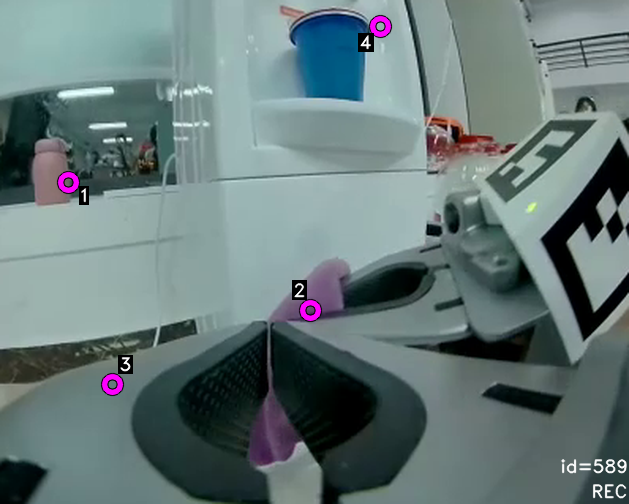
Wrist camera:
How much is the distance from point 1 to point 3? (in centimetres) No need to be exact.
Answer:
55 centimetres
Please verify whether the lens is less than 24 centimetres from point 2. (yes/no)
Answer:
Yes
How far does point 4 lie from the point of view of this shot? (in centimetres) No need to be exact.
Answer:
25 centimetres
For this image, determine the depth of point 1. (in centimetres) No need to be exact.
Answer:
32 centimetres
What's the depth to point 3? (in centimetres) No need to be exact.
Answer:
5 centimetres
